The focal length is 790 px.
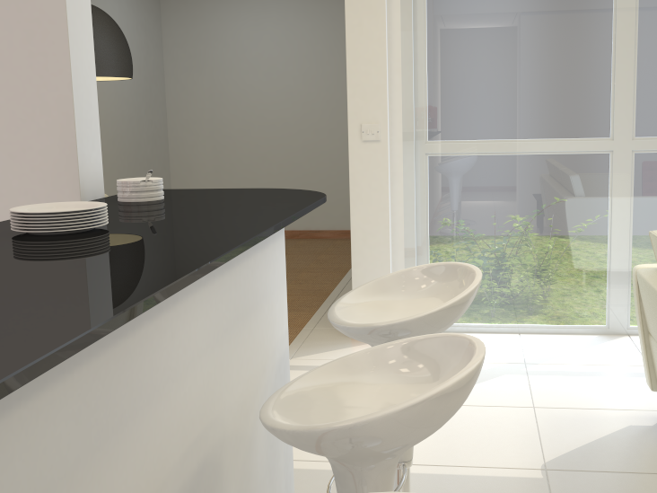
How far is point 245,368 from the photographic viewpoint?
1.98 m

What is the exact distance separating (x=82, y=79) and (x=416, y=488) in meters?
1.95

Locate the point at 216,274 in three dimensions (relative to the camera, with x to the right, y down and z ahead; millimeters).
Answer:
(-245, 61, 1764)

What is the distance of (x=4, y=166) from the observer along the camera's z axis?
249 centimetres

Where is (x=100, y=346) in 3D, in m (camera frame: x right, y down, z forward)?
(-0.35, 0.15, 1.23)

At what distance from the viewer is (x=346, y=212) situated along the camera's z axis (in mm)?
9427

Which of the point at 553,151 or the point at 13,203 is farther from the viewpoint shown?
the point at 553,151

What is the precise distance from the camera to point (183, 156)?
9675mm

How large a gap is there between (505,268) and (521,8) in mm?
1652

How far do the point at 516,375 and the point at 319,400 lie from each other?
2999 mm

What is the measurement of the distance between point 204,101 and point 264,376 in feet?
25.4

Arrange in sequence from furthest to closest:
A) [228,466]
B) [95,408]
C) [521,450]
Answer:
[521,450]
[228,466]
[95,408]

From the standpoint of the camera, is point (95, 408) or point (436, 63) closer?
point (95, 408)

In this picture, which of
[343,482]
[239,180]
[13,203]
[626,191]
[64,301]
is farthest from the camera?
[239,180]

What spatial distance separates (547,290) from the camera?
5.14 m

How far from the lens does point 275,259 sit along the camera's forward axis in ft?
7.43

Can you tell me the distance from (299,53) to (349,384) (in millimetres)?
7940

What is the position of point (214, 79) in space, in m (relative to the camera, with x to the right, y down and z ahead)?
(-1.34, -1.98, 9.45)

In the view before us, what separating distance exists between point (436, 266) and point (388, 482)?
0.99 metres

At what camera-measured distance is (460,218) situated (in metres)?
5.17

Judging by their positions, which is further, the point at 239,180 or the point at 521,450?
the point at 239,180

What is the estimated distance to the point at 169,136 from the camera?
9669 mm

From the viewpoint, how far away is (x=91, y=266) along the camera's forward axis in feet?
4.57
